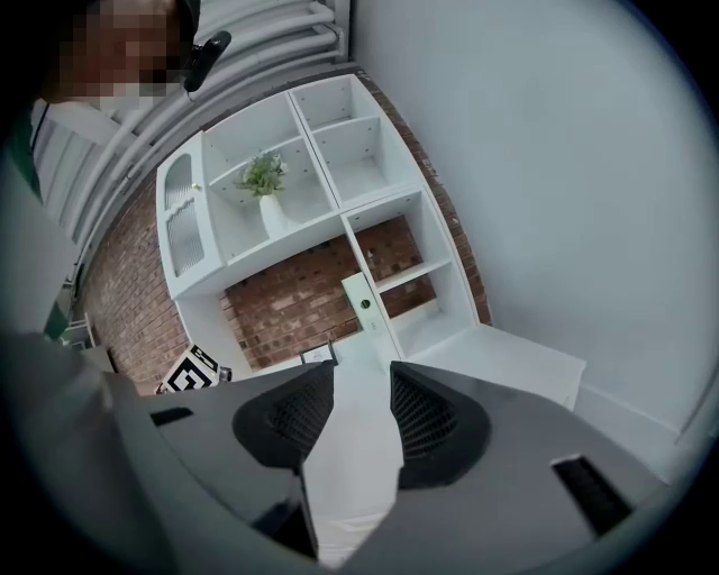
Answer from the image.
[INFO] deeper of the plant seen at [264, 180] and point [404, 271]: Point [404, 271]
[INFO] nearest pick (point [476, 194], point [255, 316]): Point [476, 194]
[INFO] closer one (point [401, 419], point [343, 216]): Point [401, 419]
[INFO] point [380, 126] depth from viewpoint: 52.0 cm
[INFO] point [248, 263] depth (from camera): 54.5 cm
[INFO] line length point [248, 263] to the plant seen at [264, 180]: 29.7 cm
